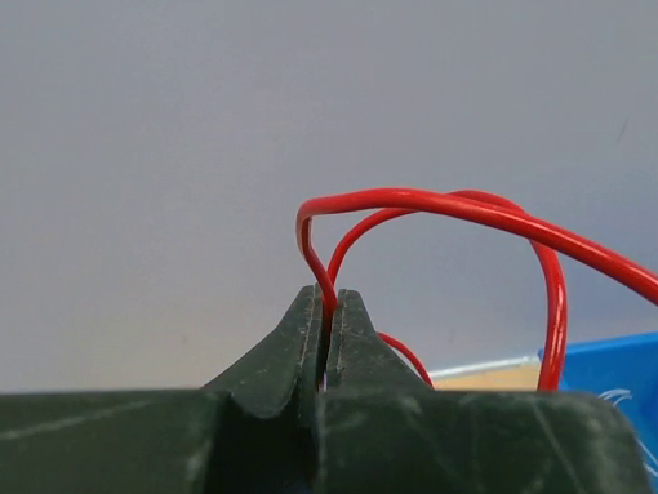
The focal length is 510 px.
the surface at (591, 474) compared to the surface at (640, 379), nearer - The surface at (591, 474)
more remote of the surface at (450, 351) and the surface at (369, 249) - The surface at (450, 351)
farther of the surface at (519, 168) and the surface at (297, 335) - The surface at (519, 168)
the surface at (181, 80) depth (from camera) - 353 millimeters
